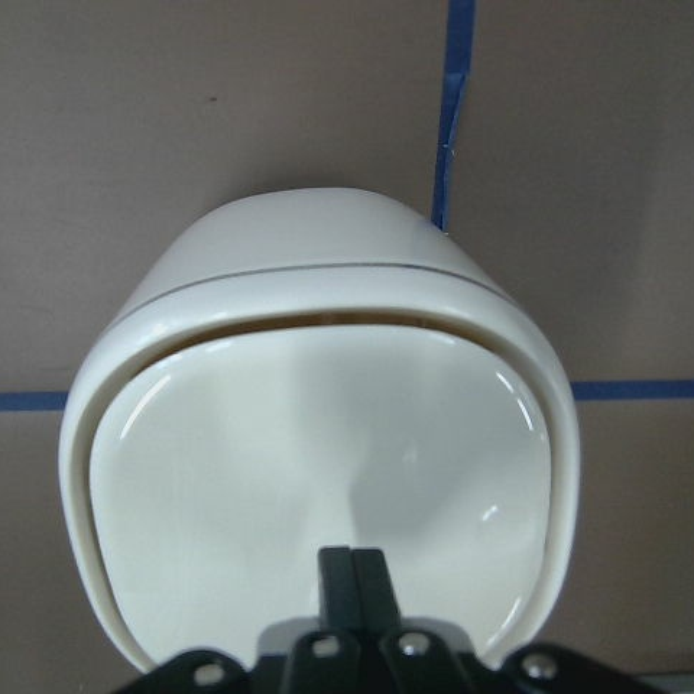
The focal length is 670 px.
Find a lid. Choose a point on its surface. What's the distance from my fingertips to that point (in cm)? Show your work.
Where the fingertips would meet: pixel (350, 590), depth ≈ 16.0 cm
Lid: pixel (258, 448), depth ≈ 15.5 cm
Forward = object depth - fingertip depth = 15.5 - 16.0 = -0.5 cm
Right of the fingertips ≈ -2.2 cm
Down from the fingertips ≈ -3.5 cm
Total distance = sqrt(forward^2 + right^2 + down^2) = sqrt((-0.5)^2 + (-2.2)^2 + (-3.5)^2) = 4.2 cm
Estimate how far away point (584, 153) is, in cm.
26.1
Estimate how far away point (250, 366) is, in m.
0.15
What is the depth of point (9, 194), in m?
0.27
